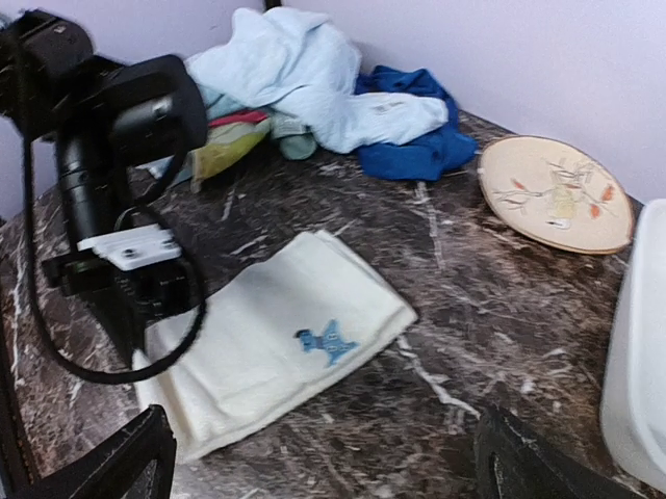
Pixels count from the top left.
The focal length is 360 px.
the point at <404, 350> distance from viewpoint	27.3 cm
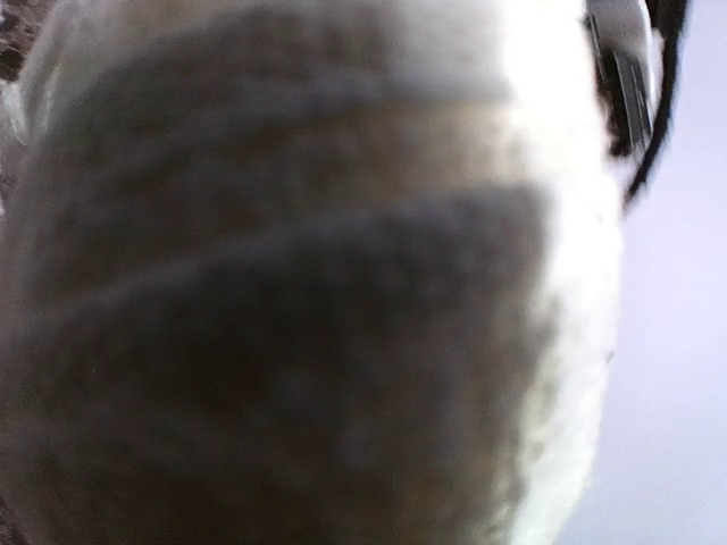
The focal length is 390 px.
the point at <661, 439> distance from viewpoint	41.4 cm
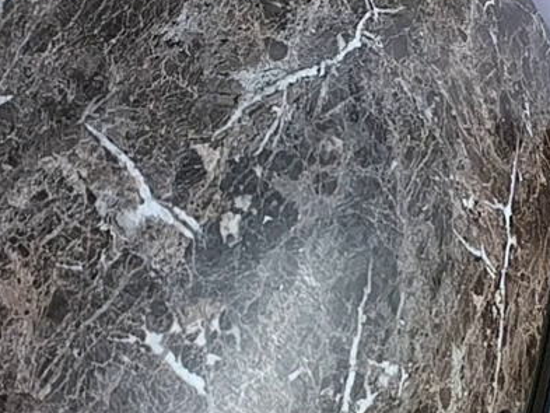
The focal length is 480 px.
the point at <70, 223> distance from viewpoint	18.6 cm
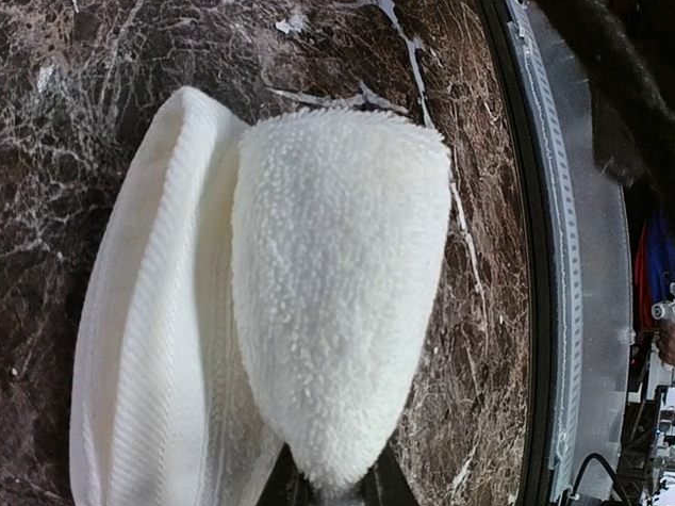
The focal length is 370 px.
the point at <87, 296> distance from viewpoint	6.8 cm
